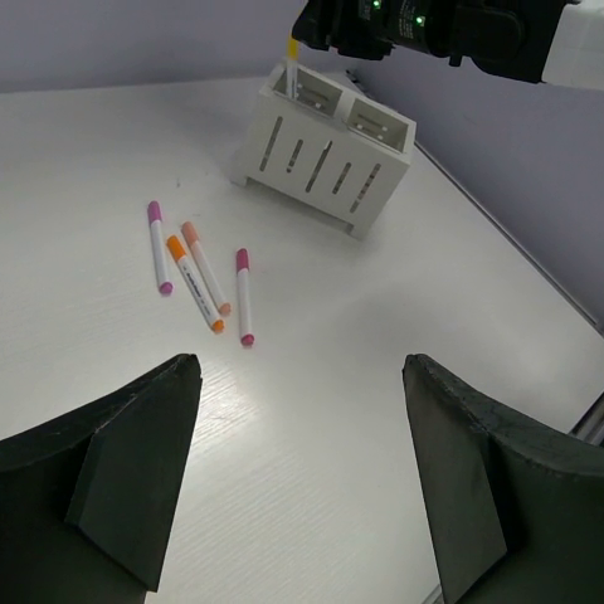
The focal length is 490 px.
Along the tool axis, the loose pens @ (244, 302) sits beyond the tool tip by 24.7cm.
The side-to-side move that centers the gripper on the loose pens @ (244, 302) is 7.1cm to the left.
